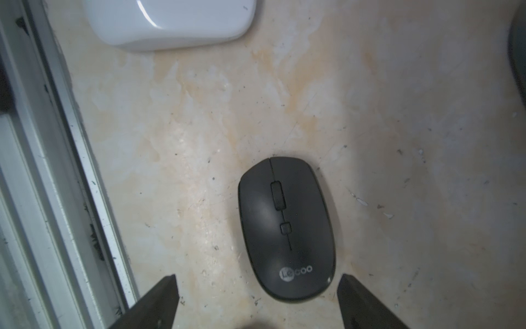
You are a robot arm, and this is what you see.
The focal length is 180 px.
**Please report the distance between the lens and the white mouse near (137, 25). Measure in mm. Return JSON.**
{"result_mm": 105}

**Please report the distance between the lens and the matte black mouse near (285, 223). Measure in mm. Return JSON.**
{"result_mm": 114}

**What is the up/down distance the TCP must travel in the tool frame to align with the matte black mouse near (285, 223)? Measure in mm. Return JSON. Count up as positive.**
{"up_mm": 10}

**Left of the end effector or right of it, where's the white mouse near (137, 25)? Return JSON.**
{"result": "left"}

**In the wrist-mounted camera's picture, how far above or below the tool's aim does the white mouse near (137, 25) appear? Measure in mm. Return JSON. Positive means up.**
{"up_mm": 110}

